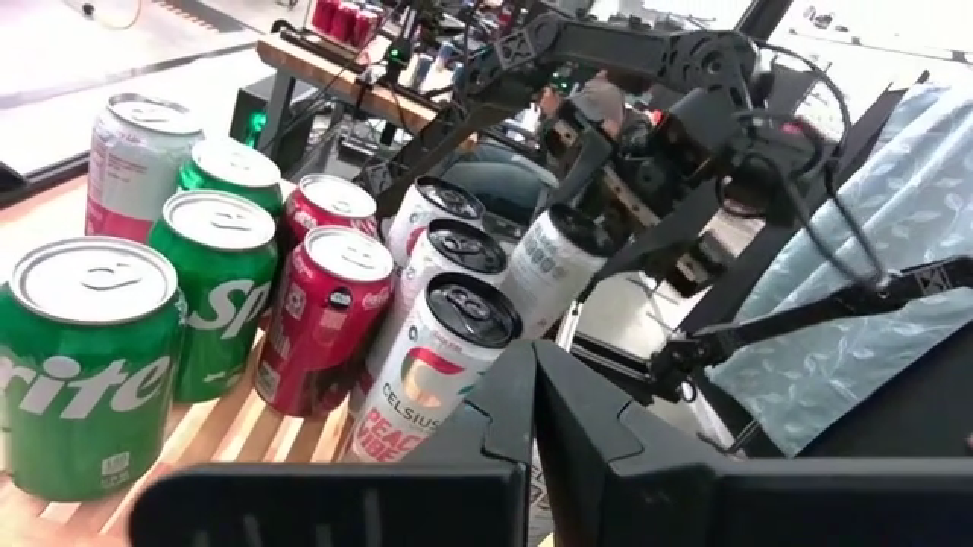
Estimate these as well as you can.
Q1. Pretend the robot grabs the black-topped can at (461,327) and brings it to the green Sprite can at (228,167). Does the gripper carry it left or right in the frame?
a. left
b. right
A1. a

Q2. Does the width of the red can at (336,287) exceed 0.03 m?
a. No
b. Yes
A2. b

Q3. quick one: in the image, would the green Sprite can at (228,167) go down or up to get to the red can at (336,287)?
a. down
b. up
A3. a

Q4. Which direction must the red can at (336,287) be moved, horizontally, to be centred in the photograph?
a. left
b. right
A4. b

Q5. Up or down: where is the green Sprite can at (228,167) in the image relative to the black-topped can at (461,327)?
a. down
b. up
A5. b

